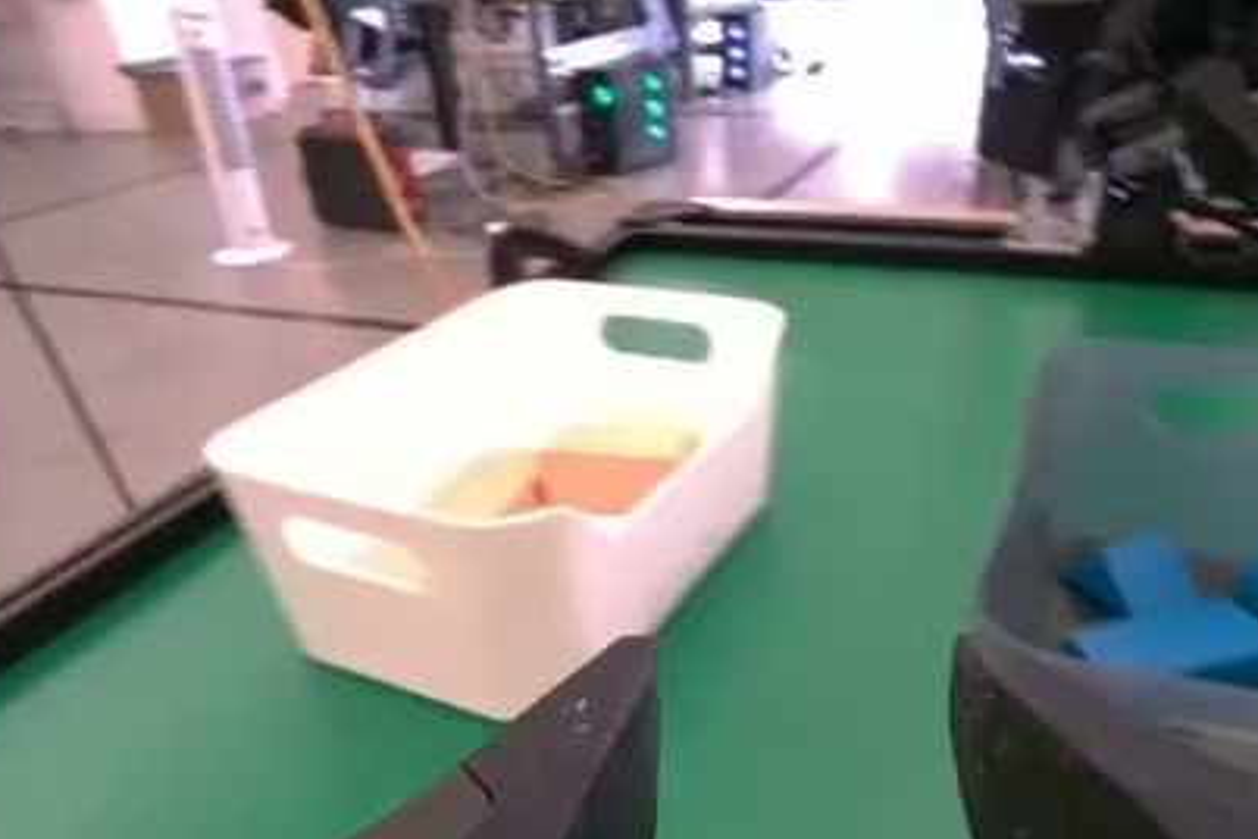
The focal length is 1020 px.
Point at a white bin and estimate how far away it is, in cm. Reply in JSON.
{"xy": [489, 602], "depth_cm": 30.2}
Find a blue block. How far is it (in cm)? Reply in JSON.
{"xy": [1203, 640], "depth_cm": 31.4}
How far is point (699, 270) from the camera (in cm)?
73.0
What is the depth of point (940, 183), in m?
4.242
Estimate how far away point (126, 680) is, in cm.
36.2
